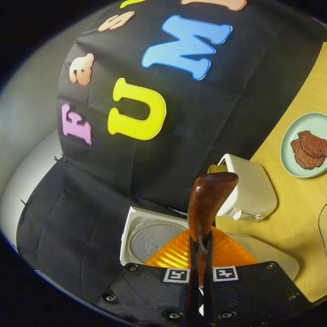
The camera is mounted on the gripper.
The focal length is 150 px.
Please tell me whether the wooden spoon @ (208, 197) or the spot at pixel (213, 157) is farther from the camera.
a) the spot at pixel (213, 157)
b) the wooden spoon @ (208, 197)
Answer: a
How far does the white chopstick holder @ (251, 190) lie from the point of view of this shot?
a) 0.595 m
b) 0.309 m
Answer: b
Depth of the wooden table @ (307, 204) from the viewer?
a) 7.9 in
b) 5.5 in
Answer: a
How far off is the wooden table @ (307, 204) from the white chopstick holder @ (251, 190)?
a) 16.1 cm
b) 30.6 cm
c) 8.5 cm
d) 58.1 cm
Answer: a
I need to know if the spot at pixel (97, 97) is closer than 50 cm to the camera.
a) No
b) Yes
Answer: a
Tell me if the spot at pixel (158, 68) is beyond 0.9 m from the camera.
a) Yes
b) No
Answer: b
